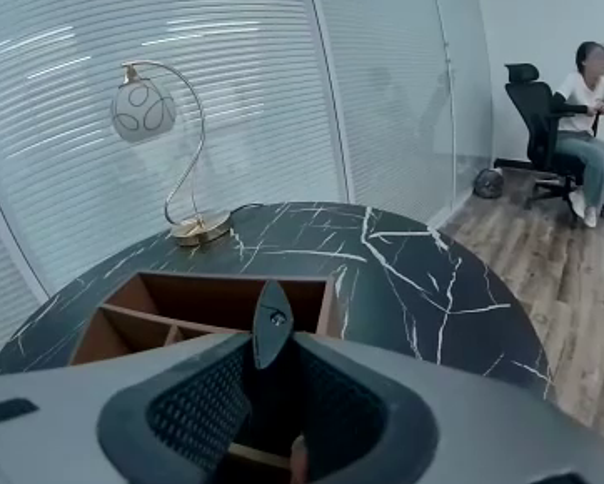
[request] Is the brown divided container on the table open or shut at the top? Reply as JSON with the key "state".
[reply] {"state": "open"}
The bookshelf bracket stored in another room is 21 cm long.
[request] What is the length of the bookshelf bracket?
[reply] The bookshelf bracket is 21 cm long.
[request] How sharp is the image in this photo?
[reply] The image is somewhat soft and low in detail, with wide-angle distortion.
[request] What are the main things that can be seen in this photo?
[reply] Lamp, table, brown compartment box, gripper, blinds, office chair, seated person, dark bag
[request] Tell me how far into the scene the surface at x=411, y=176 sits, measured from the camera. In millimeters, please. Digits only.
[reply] 1269
